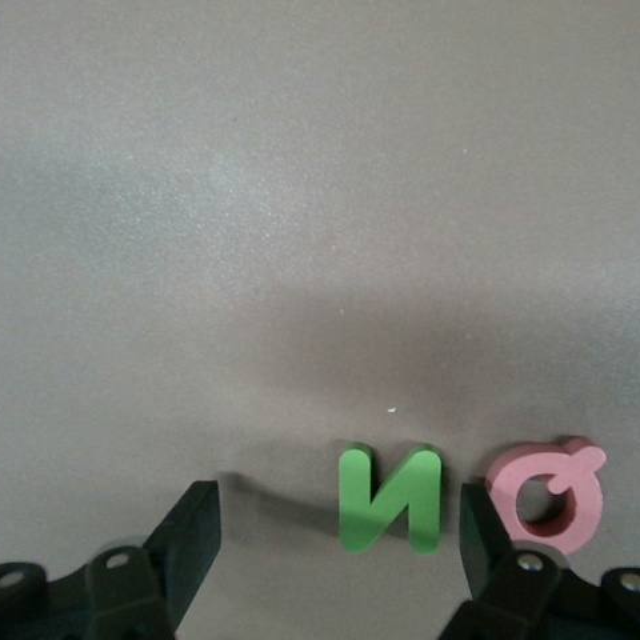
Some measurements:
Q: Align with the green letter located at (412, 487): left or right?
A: That's right.
